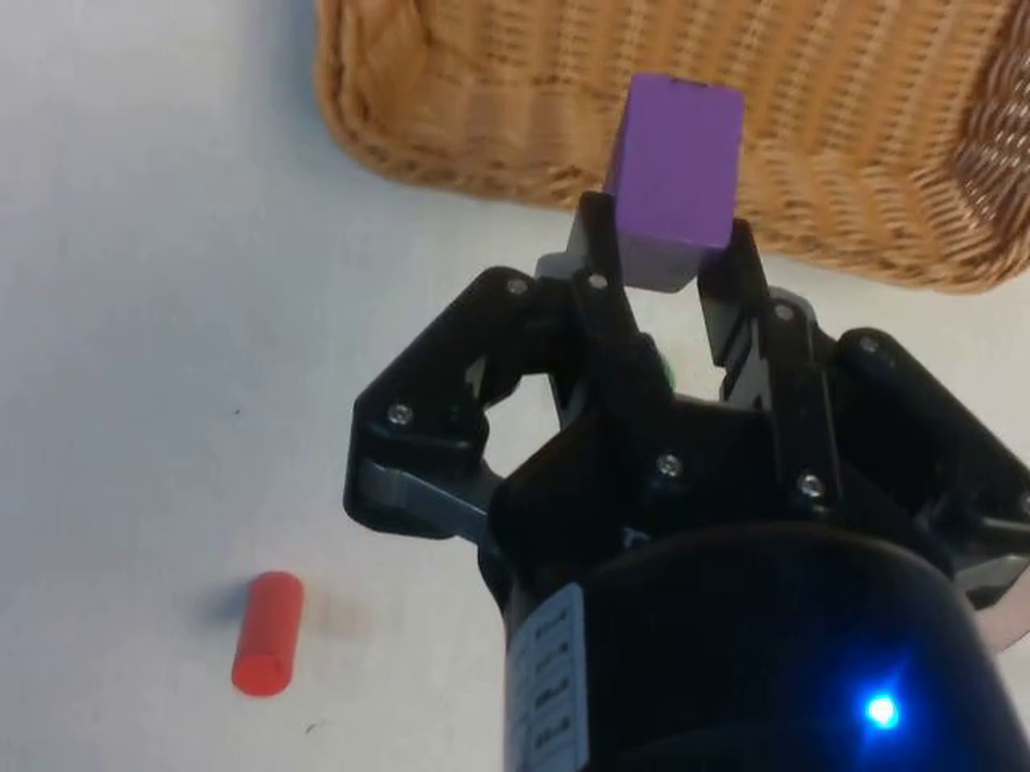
The real-world length of the cylinder seen at (266, 634) comes to approximately 66 millimeters.
Edge to edge, the cylinder seen at (266, 634) spans 28 millimeters.
Measured from the camera, the farther of the block seen at (676, 160) and the cylinder seen at (266, 634) is the cylinder.
